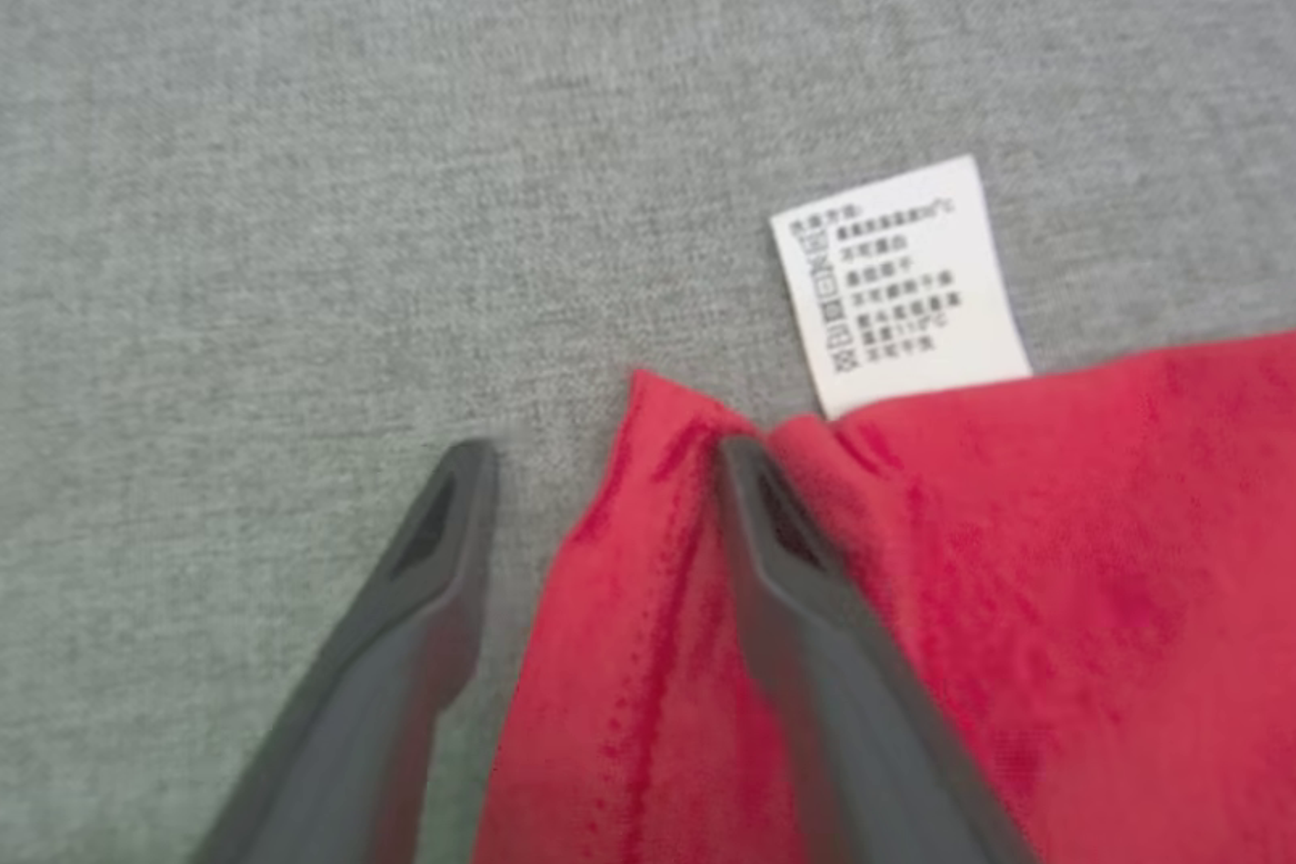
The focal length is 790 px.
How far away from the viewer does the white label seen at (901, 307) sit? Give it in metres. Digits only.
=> 0.099
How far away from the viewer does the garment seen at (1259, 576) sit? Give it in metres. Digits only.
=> 0.093
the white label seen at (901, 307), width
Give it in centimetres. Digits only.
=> 2.7
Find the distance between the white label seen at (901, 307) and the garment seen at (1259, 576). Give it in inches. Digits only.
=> 2.1
